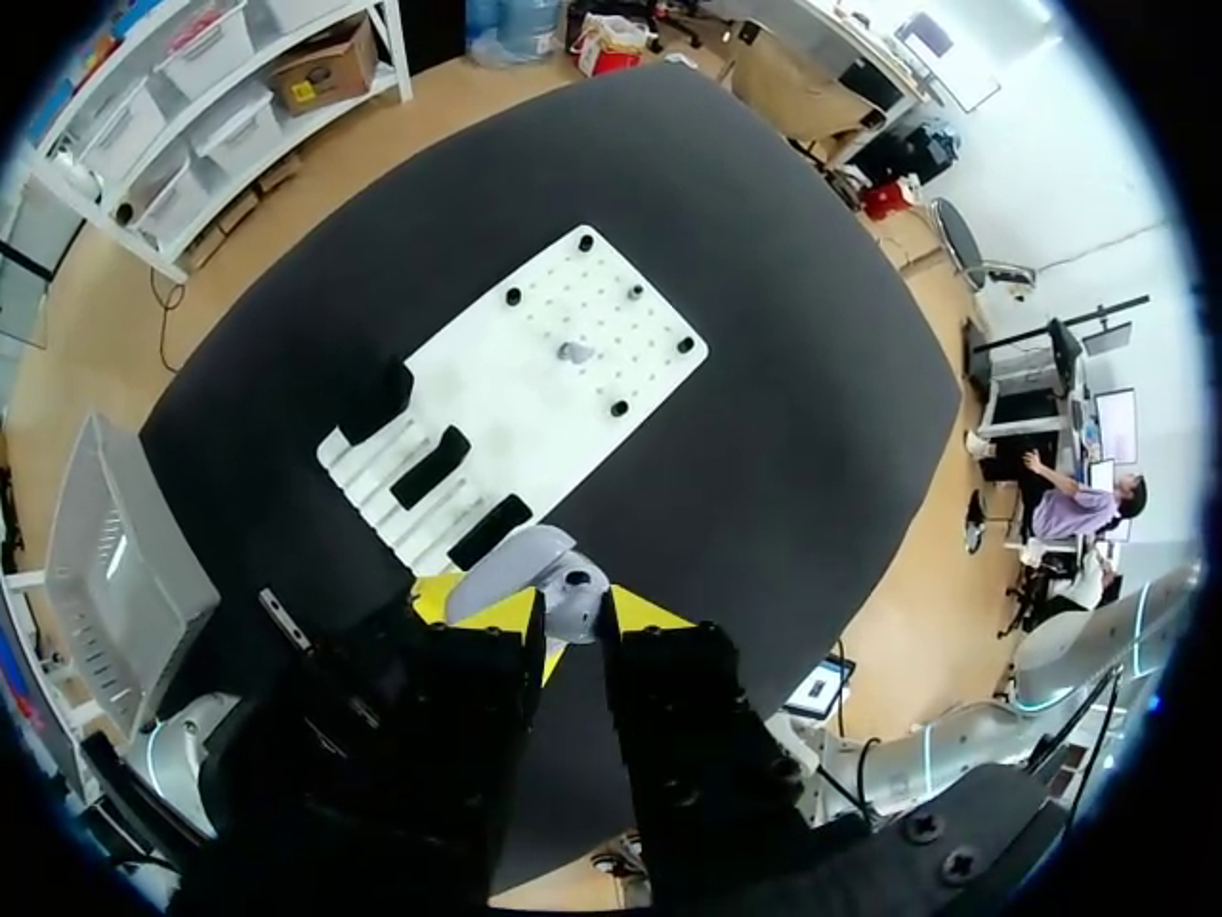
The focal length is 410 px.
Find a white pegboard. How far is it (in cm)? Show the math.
Position in the image: (537, 411)
Opposite edges: (443, 329), (580, 481)
Size in the image = sqrt((580 - 443)^2 + (481 - 329)^2) = 205 px
True size ≈ 15.8 cm
Depth = focal length * true size / size in the image = 410 * 15.8 / 205 = 31.6 cm
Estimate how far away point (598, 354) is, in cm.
31.1
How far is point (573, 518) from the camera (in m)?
0.304
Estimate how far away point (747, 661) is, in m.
0.325
